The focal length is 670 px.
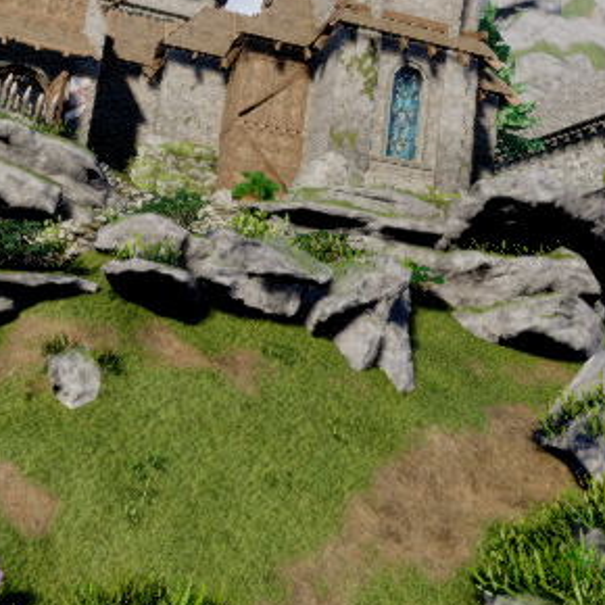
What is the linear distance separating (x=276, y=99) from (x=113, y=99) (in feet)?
29.1

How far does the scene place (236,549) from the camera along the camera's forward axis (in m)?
11.1

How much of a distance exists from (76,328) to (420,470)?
7.38 metres

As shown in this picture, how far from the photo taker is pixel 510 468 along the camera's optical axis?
47.4ft

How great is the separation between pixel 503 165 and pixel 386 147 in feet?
64.1

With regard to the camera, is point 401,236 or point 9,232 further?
point 401,236

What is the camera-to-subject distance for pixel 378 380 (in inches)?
622

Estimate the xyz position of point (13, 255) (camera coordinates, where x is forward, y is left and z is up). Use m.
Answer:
(14.38, 6.41, 1.09)

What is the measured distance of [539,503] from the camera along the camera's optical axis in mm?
13629

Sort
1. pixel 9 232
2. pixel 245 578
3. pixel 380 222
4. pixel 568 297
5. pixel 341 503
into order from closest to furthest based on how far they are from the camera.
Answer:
pixel 245 578
pixel 341 503
pixel 9 232
pixel 568 297
pixel 380 222

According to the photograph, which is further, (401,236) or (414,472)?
(401,236)

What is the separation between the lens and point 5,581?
384 inches

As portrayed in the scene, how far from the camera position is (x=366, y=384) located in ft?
50.8

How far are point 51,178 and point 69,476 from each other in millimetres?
11902

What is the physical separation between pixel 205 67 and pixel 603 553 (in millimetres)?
24816

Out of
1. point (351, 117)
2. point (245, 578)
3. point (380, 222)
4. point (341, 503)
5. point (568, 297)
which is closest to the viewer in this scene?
point (245, 578)

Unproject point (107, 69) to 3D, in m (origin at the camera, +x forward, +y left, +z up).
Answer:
(30.51, 9.43, 11.31)

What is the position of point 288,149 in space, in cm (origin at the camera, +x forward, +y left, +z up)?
(2716, 60, 649)

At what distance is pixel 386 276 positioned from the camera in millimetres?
16350

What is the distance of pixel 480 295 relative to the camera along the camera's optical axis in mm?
20979

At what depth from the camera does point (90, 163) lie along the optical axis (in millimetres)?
20446

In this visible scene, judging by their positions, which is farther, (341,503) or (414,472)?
(414,472)

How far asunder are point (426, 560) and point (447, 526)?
3.23ft
